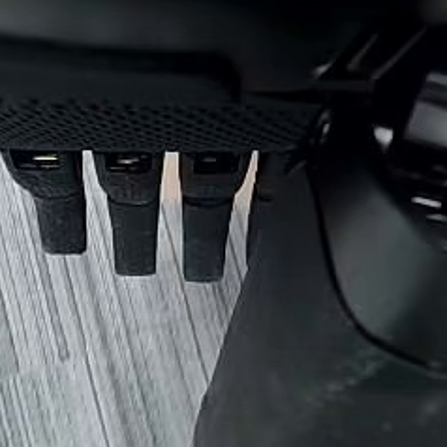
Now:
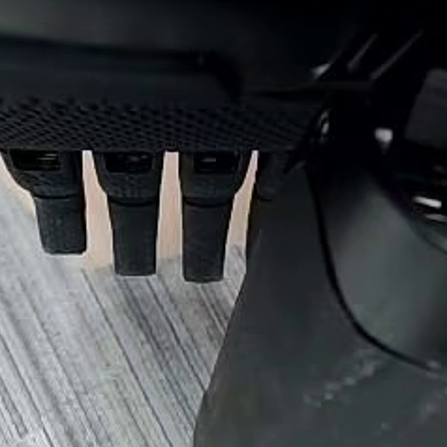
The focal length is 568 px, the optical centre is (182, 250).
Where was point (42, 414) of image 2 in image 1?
[88, 342]
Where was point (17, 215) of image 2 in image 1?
hidden
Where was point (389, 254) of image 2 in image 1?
on the gripper
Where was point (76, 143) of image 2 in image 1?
on the gripper
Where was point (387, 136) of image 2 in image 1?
on the gripper
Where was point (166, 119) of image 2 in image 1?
on the gripper
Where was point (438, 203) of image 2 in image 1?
on the gripper
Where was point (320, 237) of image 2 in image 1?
on the gripper
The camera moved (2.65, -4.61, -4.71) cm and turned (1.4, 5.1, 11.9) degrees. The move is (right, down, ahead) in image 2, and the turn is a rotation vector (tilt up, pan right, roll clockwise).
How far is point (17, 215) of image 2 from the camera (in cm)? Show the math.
Match in image 1: hidden, so can't triangulate
Depth ≈ 66.3 cm
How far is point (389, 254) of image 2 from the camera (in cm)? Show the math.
Match in image 1: it moves with the camera, so can't triangulate
Depth ≈ 4.9 cm
